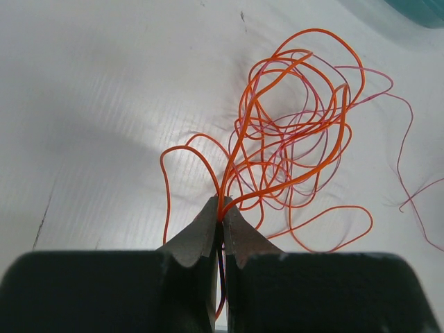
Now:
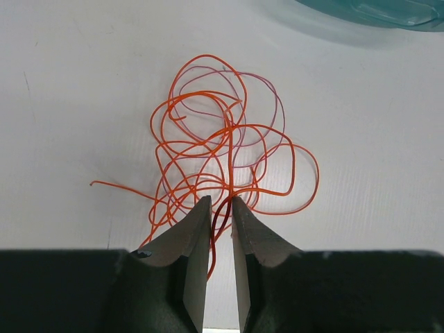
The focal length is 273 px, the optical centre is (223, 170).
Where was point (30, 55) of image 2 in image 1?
out of view
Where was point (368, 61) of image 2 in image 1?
[391, 57]
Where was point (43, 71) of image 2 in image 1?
out of view
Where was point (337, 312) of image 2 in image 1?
on the gripper
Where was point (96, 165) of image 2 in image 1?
[46, 99]
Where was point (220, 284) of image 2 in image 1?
hidden
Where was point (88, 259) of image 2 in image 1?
on the gripper
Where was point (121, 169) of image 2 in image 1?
[82, 113]
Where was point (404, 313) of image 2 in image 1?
on the gripper
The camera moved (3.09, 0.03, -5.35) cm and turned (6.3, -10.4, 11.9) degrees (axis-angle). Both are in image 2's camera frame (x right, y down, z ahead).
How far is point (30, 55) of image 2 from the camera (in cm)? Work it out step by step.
Match in image 1: out of view, so can't triangulate
Depth by eye ~ 24.4 cm
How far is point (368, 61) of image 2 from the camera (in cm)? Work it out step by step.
Match in image 1: (391, 57)
Lens distortion: small
With the camera's turn undone = (391, 57) rotated by (-6.3, 10.4, -11.9) degrees = (430, 39)
Disparity in x = 430 - 368 = 62 px
Pixels from centre = 430 - 223 = 207 px
Depth = (focal length * move right - pixels from centre * move ahead) / disparity = (273 * 3.09 - 207 * (-5.35)) / 62 = (843.57 - (-1107.45)) / 62 = 1951.02 / 62 = 31.5 cm
